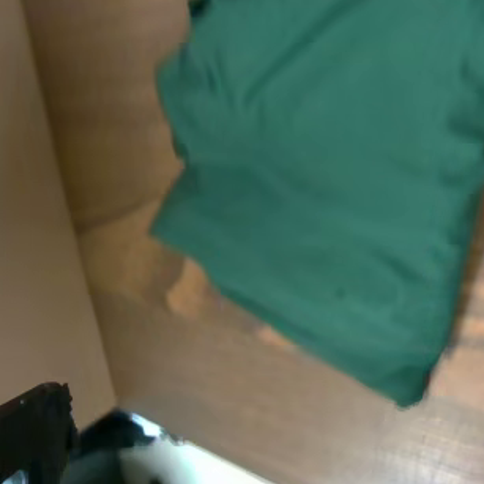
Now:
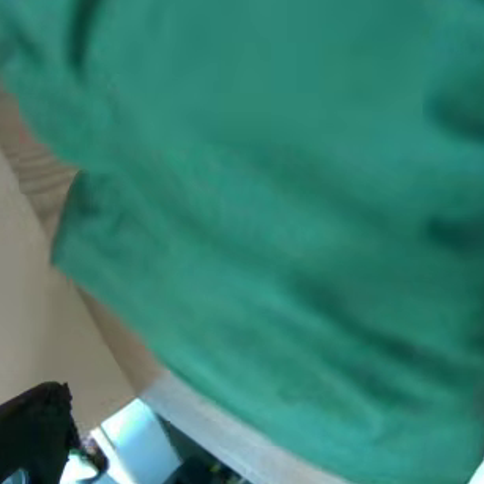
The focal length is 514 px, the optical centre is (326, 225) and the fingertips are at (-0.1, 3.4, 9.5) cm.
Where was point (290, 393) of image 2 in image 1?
[344, 290]
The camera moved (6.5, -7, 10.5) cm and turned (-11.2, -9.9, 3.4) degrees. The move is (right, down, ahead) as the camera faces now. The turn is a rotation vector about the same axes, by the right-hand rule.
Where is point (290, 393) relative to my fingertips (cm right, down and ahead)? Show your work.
Match in image 1: (344, 290)
Lens distortion: small
With the camera's turn undone = (344, 290) rotated by (11.2, 9.9, -3.4) degrees = (435, 185)
Disparity in y = 185 − 393 = -208 px
Pixels from centre = 185 − 225 = -40 px
Depth = (focal length × move down − pixels from centre × move ahead) / disparity = (514 × (-7) − (-40) × 10.5) / (-208) = (-3598 − (-420)) / (-208) = -3178 / (-208) = 15.3 cm
Right of the camera = (x − centre x) × depth / focal length = (290 − 326) × 15.3 / 514 = -1.1 cm
Down from the camera = (y − centre y) × depth / focal length = (393 − 225) × 15.3 / 514 = 5.0 cm
From the fingertips = (right, down, depth) − fingertips = (-1.1, 5.0, 15.3) − (-0.1, 3.4, 9.5) = (-1.0, 1.6, 5.8) cm
Between the fingers? no
